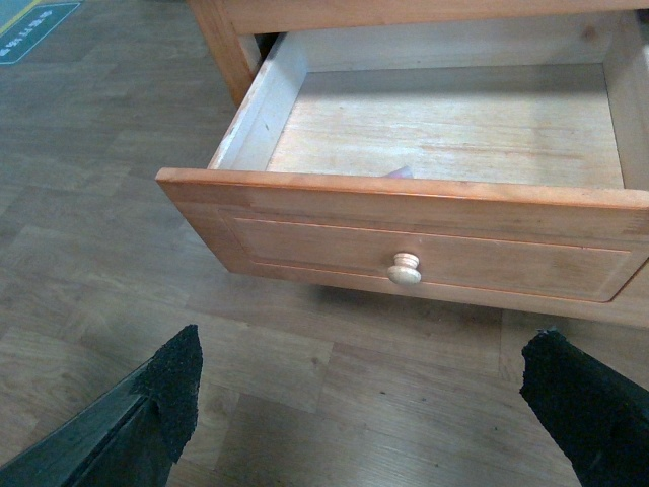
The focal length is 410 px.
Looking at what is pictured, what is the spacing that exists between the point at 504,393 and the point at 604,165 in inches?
13.09

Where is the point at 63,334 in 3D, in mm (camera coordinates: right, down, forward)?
(-493, 161, 753)

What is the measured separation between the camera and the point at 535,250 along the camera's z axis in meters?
0.256

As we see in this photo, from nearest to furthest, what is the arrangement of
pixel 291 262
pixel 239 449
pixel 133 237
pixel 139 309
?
pixel 291 262 → pixel 239 449 → pixel 139 309 → pixel 133 237

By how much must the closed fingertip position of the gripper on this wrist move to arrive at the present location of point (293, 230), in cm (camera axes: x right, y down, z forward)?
(-3.2, -3.6, 20.6)

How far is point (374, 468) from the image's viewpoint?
530 mm

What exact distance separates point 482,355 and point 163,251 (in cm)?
61.8

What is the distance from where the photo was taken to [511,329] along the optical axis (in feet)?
1.929

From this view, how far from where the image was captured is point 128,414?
0.068m

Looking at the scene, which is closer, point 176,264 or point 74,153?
point 176,264

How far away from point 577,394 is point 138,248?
87.0 cm

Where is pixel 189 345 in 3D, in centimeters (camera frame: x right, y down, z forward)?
(-3.1, 2.2, 9.1)

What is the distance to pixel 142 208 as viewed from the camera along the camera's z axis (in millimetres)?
897

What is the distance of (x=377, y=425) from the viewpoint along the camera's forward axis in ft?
1.826

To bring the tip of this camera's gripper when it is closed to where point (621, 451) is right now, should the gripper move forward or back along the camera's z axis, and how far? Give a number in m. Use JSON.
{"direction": "back", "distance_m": 0.027}

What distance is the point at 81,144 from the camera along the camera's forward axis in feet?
3.516

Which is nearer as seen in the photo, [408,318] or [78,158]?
[408,318]

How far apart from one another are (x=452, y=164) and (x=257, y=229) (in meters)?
0.197

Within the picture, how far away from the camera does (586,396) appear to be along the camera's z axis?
0.264 feet

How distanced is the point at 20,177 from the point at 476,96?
113.9 centimetres

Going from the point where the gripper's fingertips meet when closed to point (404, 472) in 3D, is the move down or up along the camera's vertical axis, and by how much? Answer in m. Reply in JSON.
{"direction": "down", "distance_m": 0.268}

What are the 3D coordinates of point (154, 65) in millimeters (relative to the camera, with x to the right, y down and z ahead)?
(-530, -570, 1245)

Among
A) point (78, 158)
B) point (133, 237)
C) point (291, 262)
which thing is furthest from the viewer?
point (78, 158)

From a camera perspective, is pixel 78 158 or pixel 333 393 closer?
pixel 333 393

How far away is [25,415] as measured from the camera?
67.5cm

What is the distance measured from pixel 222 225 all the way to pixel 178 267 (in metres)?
0.498

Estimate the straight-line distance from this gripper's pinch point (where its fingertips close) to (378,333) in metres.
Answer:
0.543
